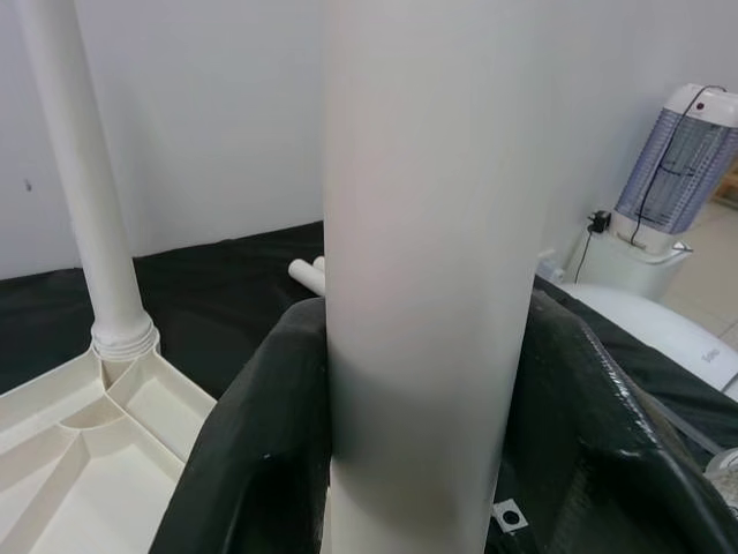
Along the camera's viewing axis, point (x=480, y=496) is 79 mm out.
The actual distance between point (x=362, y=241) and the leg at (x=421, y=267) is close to 9 mm.
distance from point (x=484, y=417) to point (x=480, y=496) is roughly 18 mm
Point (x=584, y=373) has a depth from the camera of 62 mm.
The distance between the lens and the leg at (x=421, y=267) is 62 mm.
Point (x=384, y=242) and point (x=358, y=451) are 36 mm apart.
